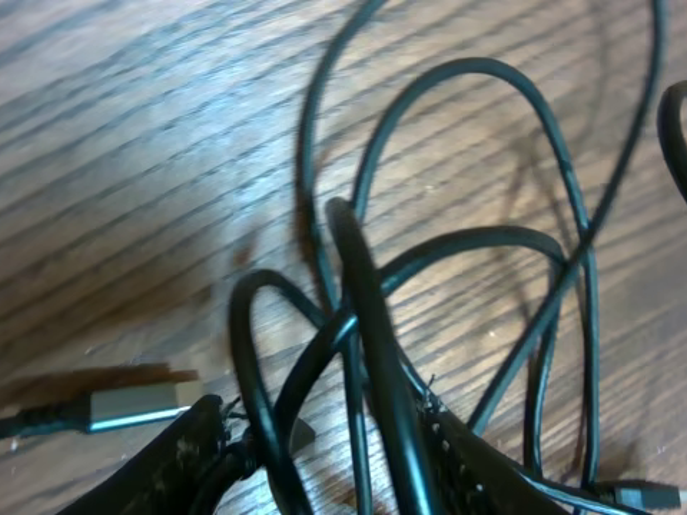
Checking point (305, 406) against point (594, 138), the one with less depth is point (305, 406).
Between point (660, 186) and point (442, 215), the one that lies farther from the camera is point (660, 186).
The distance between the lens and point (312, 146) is 13.5 cm.
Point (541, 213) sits 16.7 cm from the camera.
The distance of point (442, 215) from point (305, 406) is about 7.5 cm.
